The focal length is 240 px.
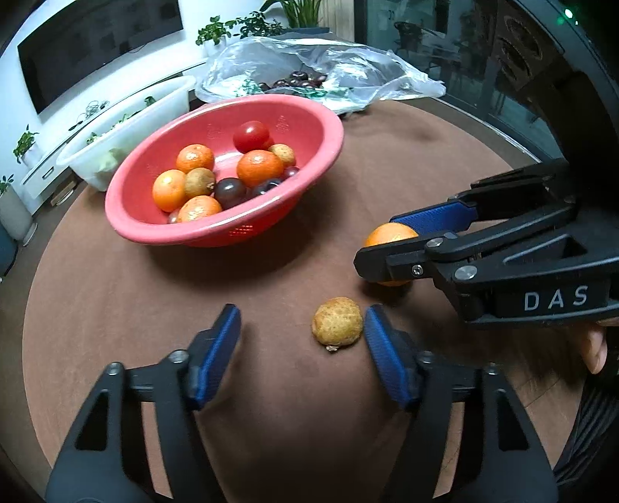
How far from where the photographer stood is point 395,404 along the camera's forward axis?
101mm

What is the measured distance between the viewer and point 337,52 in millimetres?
259

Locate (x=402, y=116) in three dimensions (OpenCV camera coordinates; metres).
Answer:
(0.149, -0.196, 0.294)

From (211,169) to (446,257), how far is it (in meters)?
0.211

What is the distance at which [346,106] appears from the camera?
0.228m

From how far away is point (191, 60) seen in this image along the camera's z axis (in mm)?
1352

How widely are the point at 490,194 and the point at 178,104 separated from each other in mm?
314

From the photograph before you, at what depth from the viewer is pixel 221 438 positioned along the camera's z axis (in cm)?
9.4

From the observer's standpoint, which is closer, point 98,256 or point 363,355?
point 363,355

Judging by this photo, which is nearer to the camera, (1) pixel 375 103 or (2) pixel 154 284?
(2) pixel 154 284

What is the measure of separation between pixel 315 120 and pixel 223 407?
21.1cm

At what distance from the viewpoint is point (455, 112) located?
1395 mm

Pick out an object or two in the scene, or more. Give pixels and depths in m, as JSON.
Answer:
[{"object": "red bowl", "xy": [316, 116], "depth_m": 0.174}, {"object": "longan", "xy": [337, 320], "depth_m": 0.112}, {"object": "worktop", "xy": [115, 302], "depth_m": 0.146}]

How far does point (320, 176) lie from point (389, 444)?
0.151 m

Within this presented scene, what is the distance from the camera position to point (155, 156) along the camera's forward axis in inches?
7.50

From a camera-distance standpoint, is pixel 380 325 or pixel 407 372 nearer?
pixel 407 372

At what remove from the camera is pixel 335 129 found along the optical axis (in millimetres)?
152

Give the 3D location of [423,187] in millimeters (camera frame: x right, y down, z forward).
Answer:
(112, -56, 197)
